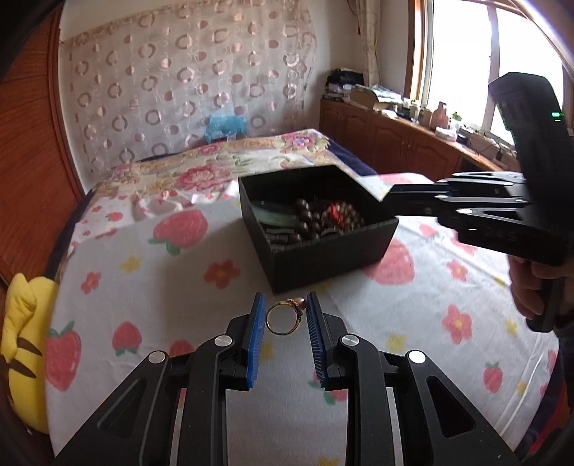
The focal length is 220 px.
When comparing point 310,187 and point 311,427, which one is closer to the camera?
point 311,427

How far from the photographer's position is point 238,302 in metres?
0.189

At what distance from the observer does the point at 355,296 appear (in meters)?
0.195

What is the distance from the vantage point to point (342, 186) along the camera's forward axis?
26.5cm

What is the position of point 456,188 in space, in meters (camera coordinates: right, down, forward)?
(0.137, -0.045, 0.135)

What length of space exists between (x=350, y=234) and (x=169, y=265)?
0.612 ft

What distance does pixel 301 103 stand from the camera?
6.038 ft

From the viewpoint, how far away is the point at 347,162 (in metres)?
1.107

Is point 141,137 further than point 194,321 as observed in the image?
Yes

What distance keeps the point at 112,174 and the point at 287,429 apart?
1426 mm

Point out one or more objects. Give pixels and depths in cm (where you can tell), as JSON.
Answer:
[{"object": "black box", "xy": [334, 255], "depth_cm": 18.4}, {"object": "pearl", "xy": [285, 317], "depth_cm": 17.9}, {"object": "yellow plush toy", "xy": [22, 344]}]

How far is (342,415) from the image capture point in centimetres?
11.9

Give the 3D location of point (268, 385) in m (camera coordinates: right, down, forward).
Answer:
(-0.013, 0.103, 0.137)

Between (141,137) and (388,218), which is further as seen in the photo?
(141,137)

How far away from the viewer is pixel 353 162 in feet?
3.628

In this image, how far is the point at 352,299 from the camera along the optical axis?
193 mm

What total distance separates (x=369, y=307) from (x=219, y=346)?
15.4 cm

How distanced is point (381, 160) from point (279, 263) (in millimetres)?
1664
